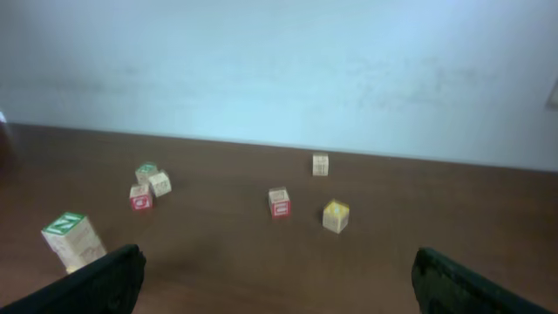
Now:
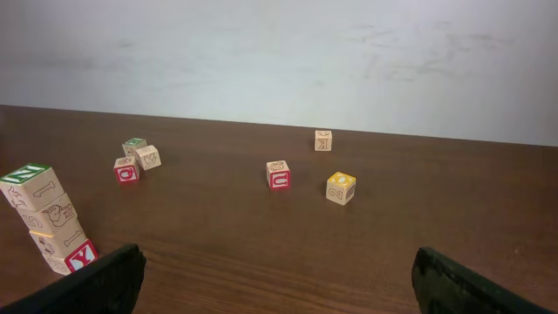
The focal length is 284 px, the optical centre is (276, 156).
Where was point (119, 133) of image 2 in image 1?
[131, 156]
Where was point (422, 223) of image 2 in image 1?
[408, 252]
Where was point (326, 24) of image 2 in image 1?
[323, 57]
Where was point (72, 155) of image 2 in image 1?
[88, 180]
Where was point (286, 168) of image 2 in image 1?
[286, 198]
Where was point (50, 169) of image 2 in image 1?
[85, 218]
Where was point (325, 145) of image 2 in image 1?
[322, 170]
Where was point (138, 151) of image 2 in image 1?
[150, 179]
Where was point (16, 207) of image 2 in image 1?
[56, 251]
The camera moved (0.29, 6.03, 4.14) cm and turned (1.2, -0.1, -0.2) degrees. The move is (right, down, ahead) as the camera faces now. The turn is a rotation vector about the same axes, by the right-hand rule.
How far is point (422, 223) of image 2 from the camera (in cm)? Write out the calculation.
Same point in image 1: (408, 252)
Lens distortion: small
Without the rotation = (408, 252) rotated by (-1.2, 0.1, 0.2) degrees = (409, 259)
Shift in y = 259 - 223 = 36 px
Pixels from centre = 259 - 156 = 103 px
Depth = (focal length * move down - pixels from centre * move ahead) / shift = (284 * 6.03 - 103 * 4.14) / 36 = (1712.52 - 426.42) / 36 = 1286.1 / 36 = 35.7 cm
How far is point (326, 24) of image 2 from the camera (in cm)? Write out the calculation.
Same point in image 1: (323, 57)
Lens distortion: small
Without the rotation = (323, 57) rotated by (-1.2, 0.1, 0.2) degrees = (324, 64)
Shift in y = 64 - 24 = 40 px
Pixels from centre = 64 - 156 = -92 px
Depth = (focal length * move down - pixels from centre * move ahead) / shift = (284 * 6.03 - (-92) * 4.14) / 40 = (1712.52 - (-380.88)) / 40 = 2093.4 / 40 = 52.3 cm
